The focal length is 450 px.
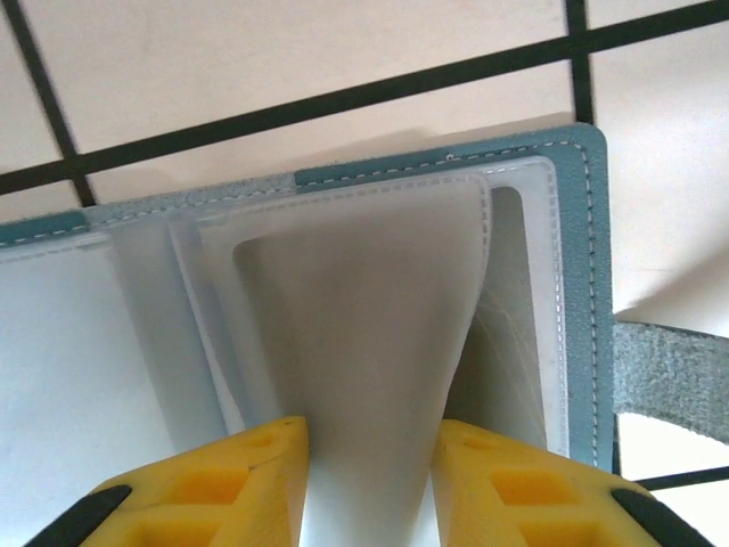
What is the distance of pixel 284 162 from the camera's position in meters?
0.09

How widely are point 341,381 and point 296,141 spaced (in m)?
0.05

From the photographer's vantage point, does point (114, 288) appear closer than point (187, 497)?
No

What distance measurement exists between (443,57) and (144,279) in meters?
0.07

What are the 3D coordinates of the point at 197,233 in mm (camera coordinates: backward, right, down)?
(-87, -32, -8)

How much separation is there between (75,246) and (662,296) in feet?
0.40

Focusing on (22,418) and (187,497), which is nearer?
(187,497)

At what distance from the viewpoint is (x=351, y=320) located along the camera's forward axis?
87 millimetres

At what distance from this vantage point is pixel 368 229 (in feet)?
0.28

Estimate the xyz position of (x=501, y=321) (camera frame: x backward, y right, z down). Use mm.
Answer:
(-89, 28, 9)

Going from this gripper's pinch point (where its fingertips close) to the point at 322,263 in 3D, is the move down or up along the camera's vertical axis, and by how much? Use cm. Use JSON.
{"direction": "up", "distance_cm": 3.7}

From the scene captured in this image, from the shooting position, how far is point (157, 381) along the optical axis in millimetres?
95

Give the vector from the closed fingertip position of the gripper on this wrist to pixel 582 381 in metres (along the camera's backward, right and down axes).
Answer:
(-0.001, 0.045, -0.012)

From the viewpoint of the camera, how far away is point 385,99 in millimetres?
85

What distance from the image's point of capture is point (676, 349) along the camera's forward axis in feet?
0.31

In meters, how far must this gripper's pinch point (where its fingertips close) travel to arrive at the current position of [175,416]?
0.04

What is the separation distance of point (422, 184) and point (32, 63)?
0.08m

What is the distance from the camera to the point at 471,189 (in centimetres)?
8.2

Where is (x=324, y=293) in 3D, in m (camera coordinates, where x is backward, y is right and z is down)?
(-0.086, -0.007, 0.003)

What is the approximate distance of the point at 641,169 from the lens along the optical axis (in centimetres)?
8.7

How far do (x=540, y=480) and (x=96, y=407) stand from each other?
9.1 cm

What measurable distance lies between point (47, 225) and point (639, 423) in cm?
13.7

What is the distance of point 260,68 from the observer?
0.08 meters

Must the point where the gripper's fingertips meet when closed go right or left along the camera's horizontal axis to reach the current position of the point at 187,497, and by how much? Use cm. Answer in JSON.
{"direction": "left", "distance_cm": 2.9}
